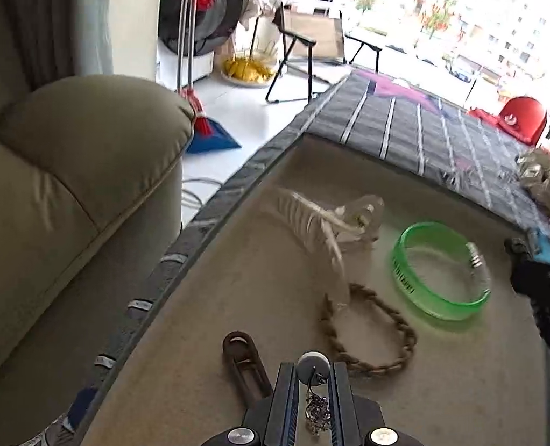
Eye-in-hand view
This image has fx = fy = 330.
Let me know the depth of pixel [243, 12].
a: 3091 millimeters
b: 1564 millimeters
b

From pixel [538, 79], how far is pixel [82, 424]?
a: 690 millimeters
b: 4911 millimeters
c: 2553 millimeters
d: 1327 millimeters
c

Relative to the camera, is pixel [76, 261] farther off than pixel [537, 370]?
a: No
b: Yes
b

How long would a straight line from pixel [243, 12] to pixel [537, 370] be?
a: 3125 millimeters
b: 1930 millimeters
b

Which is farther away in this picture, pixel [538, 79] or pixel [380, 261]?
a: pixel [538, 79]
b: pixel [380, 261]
a

